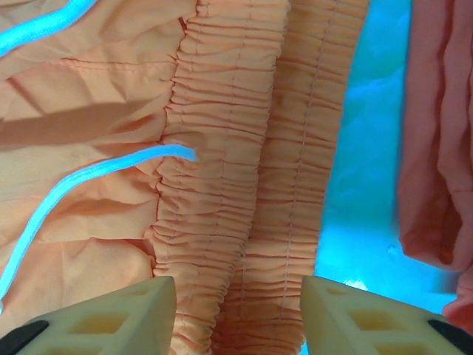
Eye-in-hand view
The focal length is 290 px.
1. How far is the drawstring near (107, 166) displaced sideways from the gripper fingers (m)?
0.048 m left
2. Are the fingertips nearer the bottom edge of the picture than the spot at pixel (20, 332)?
no
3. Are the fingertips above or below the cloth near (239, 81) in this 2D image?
below
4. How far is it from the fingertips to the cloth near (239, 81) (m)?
0.073 m
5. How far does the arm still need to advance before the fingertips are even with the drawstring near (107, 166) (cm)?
3.0 cm
